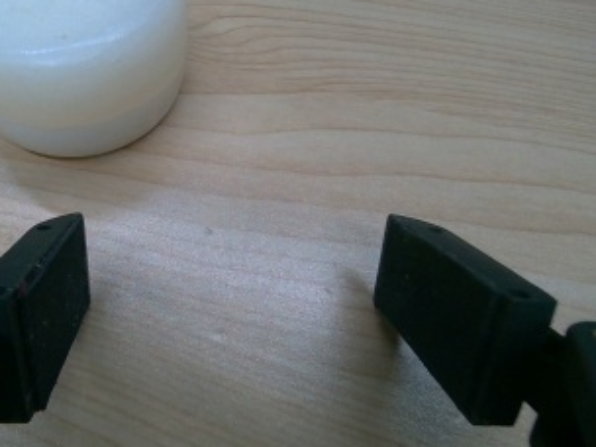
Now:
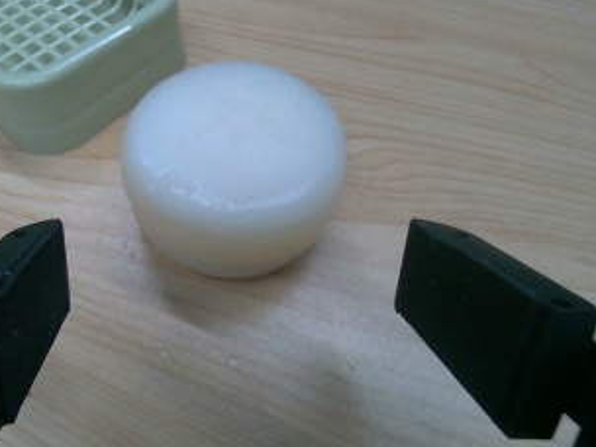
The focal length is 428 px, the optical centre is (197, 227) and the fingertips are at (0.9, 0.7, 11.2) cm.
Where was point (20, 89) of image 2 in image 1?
out of view
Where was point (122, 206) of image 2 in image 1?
out of view
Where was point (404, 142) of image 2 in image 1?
[272, 18]
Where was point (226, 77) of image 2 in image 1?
out of view
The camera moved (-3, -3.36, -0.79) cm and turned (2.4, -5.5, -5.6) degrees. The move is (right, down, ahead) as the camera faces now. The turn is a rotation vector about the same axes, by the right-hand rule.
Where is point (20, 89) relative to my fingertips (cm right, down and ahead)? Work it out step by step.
Same point in image 1: out of view, so can't triangulate
Estimated depth ≈ 14.2 cm
Right of the camera = (x - centre x) * depth / focal length = (20 - 197) * 14.2 / 428 = -5.9 cm
Down from the camera = (y - centre y) * depth / focal length = (89 - 227) * 14.2 / 428 = -4.6 cm
Offset = (right, down, depth) - fingertips = (-5.9, -4.6, 14.2) - (0.9, 0.7, 11.2) = (-6.8, -5.3, 3.0) cm
Would the fingertips close on that exact spot? no
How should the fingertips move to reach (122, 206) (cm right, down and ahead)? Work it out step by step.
Same point in image 1: out of view, so can't triangulate
Estimated depth ≈ 15.2 cm
Right of the camera = (x - centre x) * depth / focal length = (122 - 197) * 15.2 / 428 = -2.7 cm
Down from the camera = (y - centre y) * depth / focal length = (206 - 227) * 15.2 / 428 = -0.7 cm
Offset = (right, down, depth) - fingertips = (-2.7, -0.7, 15.2) - (0.9, 0.7, 11.2) = (-3.6, -1.4, 4.0) cm
Would the fingertips close on that exact spot? no
